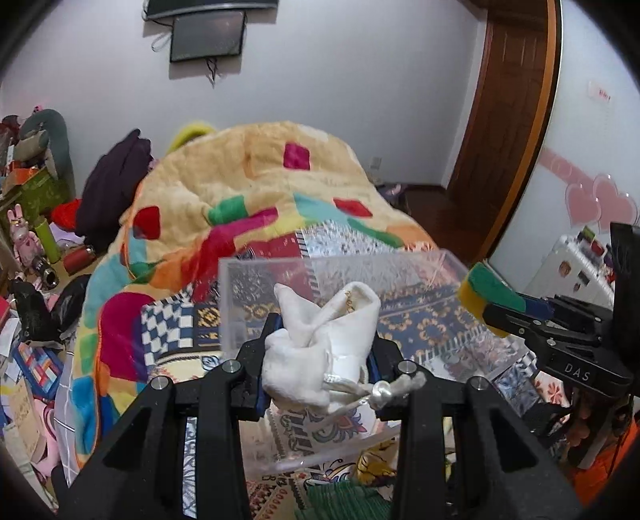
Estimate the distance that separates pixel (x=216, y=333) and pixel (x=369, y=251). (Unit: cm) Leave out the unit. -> 23.3
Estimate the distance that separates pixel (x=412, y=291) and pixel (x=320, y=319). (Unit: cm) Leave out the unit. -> 25.0
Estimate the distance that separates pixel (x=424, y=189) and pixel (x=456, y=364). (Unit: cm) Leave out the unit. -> 225.7
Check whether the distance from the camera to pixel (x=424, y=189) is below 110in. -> yes
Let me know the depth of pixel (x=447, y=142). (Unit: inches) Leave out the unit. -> 74.0
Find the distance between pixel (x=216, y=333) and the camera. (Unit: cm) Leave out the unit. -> 21.9
